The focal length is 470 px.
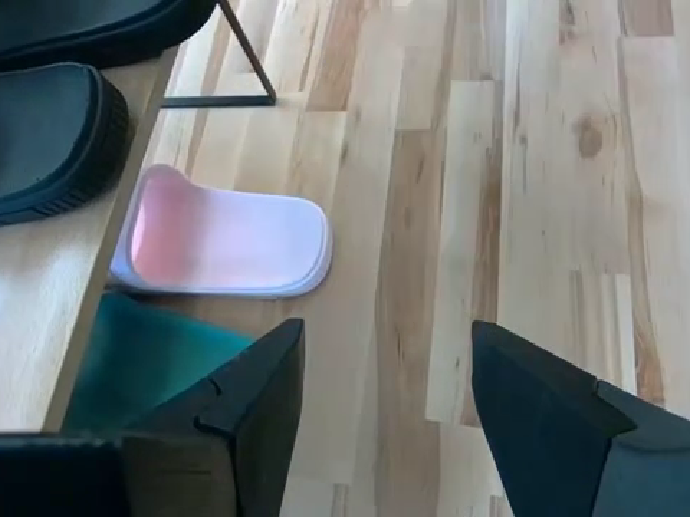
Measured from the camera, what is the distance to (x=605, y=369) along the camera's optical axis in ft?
1.024

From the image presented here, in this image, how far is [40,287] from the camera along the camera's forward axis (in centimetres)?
23.7

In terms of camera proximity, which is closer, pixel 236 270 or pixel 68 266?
pixel 68 266

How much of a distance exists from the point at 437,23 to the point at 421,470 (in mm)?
391

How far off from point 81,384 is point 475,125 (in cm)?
37.6

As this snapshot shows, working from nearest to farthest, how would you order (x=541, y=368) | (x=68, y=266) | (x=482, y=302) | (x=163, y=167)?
(x=541, y=368) → (x=68, y=266) → (x=482, y=302) → (x=163, y=167)

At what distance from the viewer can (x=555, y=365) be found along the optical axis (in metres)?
0.081

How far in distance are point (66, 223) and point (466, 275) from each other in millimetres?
264

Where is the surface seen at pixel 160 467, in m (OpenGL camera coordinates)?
(-0.016, -0.018, -0.039)

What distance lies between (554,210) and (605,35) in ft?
0.585

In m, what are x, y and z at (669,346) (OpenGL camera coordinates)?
(0.220, -0.060, -0.309)

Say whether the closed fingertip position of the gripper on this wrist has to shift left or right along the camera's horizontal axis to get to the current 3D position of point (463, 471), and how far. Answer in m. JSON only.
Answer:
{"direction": "right", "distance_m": 0.068}

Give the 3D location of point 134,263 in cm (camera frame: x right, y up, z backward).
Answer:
(-17.8, -0.4, -39.4)

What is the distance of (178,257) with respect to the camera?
1.309ft

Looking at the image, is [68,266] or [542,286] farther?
[542,286]

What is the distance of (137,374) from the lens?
0.353 m

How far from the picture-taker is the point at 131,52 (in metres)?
0.266

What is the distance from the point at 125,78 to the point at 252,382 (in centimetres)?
26.2

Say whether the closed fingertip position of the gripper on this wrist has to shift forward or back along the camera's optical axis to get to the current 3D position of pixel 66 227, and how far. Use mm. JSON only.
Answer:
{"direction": "forward", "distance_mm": 138}

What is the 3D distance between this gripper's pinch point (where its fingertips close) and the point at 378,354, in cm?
24.2

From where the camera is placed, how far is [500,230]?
360mm

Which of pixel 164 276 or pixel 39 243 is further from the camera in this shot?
pixel 164 276

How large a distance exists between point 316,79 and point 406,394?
0.299 meters

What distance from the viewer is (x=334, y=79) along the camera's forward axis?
441mm

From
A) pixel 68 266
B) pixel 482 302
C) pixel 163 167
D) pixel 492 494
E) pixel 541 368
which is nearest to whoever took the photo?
pixel 541 368

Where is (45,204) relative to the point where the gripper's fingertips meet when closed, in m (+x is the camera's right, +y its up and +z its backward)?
(-0.160, 0.047, -0.122)

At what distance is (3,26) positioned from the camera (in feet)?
0.891
